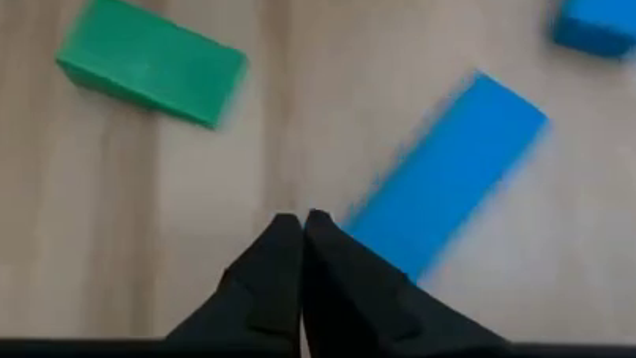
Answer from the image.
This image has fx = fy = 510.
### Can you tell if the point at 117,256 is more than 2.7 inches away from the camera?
yes

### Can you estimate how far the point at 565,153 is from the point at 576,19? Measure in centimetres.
I'd say 3.9 centimetres.

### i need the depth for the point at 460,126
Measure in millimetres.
Around 151 millimetres.

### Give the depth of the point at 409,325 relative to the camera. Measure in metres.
Roughly 0.064 metres from the viewpoint.

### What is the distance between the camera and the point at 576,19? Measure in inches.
The point at 576,19 sits about 6.1 inches away.

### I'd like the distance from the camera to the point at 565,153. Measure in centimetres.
Maybe 16.1 centimetres.

